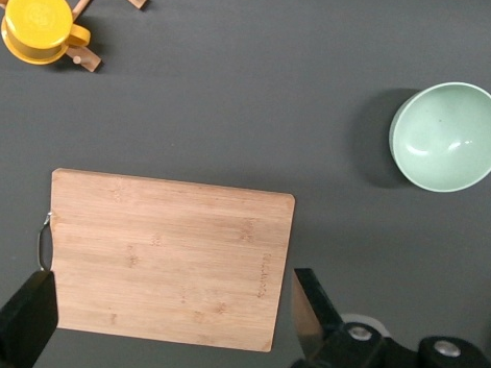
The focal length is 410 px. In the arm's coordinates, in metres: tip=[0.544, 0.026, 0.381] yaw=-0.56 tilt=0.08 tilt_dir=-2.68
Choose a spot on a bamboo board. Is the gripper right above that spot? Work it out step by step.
Bamboo board: at (169, 261)
Where the gripper would land: (205, 145)
Offset right in the picture ≈ -0.053 m
Offset up in the picture ≈ -0.163 m
Picture right, in the arm's axes = (cos(yaw), sin(yaw)) = (cos(-0.56), sin(-0.56)) = (0.847, -0.531)
Picture up, in the arm's axes = (-sin(yaw), cos(yaw)) = (0.531, 0.847)
Move = offset right * picture right + offset up * picture up = -0.053 * (0.847, -0.531) + (-0.163) * (0.531, 0.847) = (-0.131, -0.110) m
New position = tip + move = (0.544, 0.026) + (-0.131, -0.110) = (0.413, -0.084) m
Distance to move = sqrt((-0.131)^2 + (-0.110)^2) = 0.171 m
Lined up (within 0.02 m)? 0.171 >= 0.02, so no
